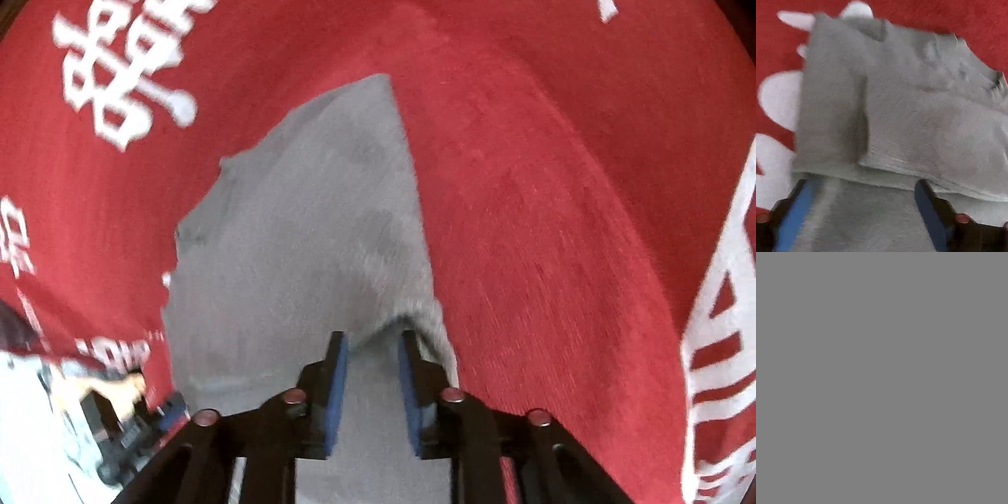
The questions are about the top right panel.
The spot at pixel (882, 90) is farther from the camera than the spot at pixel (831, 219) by 4cm.
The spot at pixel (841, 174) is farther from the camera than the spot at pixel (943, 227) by 6cm.
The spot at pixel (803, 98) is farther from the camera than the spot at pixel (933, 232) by 7cm.
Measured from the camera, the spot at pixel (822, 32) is 17cm away.
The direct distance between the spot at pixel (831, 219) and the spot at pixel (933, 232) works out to 9cm.
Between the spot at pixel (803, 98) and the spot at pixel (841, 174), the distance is 7cm.
